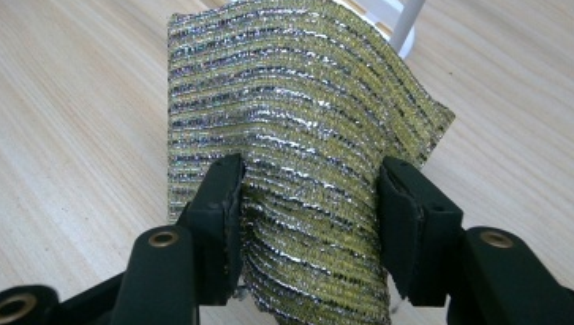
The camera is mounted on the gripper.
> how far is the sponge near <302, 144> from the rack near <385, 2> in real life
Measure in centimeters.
17.2 cm
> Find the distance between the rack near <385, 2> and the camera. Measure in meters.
0.216 m
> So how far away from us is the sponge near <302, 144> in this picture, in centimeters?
8.5 cm
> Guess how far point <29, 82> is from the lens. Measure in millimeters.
209 mm
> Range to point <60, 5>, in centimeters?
23.0 cm
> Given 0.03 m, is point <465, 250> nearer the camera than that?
no
